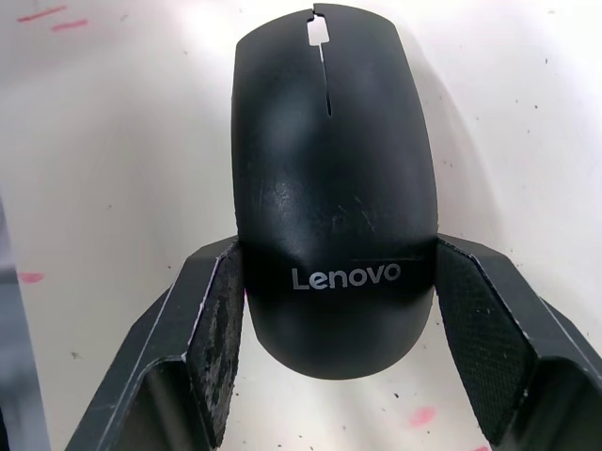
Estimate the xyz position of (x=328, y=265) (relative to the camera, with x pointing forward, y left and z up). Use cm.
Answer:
(8.4, -0.6, -1.0)

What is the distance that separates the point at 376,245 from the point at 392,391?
0.067 metres

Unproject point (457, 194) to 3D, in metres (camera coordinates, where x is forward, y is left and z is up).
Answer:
(0.137, -0.058, 0.010)

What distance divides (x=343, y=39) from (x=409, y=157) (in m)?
0.036

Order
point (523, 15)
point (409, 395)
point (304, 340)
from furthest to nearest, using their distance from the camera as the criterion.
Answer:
point (523, 15) > point (409, 395) > point (304, 340)

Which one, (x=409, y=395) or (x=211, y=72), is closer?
(x=409, y=395)

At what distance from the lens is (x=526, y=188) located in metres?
0.137

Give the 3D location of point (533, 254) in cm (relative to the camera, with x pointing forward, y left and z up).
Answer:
(13.1, -8.3, -1.2)

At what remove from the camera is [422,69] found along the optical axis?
0.148 meters

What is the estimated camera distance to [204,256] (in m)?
0.077

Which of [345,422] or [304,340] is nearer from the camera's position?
[304,340]

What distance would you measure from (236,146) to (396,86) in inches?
1.81

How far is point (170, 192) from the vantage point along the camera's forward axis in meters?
0.142

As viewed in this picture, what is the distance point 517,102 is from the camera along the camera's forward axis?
0.144 metres

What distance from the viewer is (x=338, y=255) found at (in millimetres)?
84

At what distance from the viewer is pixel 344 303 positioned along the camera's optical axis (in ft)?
0.275

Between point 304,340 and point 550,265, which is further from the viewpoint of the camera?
point 550,265

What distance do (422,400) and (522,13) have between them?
158 mm

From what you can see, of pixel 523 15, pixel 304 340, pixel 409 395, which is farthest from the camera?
pixel 523 15

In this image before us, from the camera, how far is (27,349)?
0.134m

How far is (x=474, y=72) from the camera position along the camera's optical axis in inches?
5.78

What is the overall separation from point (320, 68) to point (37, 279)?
5.14 inches
